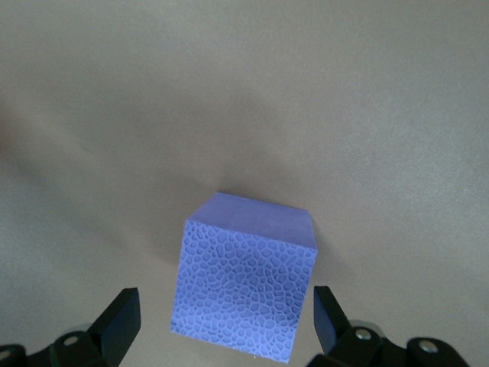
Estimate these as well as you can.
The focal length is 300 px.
How far must I translate sideways so my jaws align with the matte purple foam cube seen at (248, 254)? Round it.
Answer:
Right by 1 cm.
How big a vertical shift, in the gripper's own frame, aims the gripper at the matte purple foam cube seen at (248, 254)? Round it.
Answer:
Up by 3 cm.
